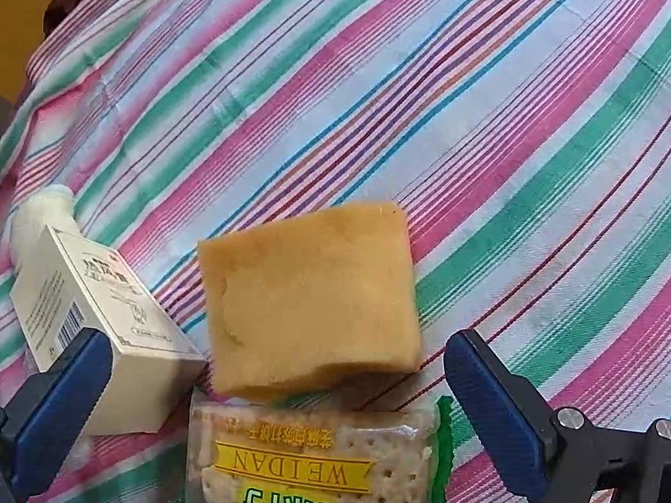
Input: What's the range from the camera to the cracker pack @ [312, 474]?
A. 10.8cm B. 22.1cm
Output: A
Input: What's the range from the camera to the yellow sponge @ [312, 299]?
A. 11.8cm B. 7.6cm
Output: A
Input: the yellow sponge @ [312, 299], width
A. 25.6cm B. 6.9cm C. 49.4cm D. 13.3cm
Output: B
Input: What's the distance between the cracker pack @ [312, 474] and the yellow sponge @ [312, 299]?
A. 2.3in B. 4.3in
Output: A
